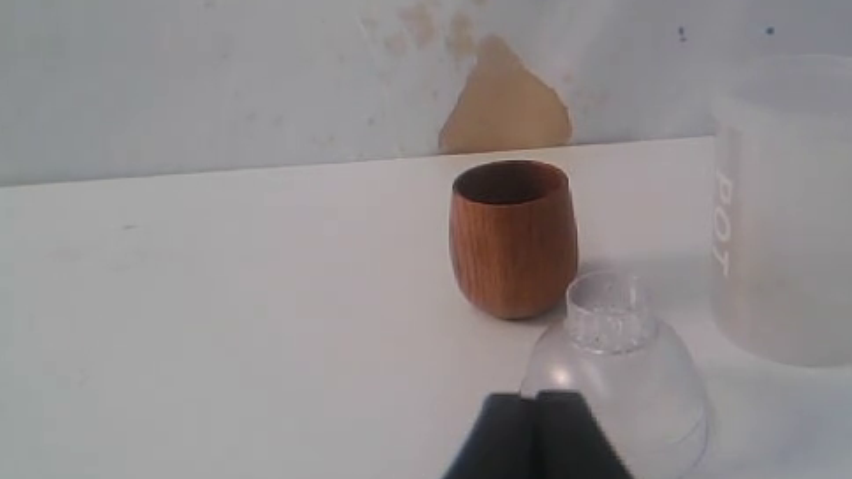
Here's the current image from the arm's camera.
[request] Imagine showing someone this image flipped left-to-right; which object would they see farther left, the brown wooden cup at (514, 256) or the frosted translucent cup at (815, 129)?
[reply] the frosted translucent cup
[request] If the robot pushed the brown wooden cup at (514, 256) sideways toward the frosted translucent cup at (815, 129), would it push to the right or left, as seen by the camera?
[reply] right
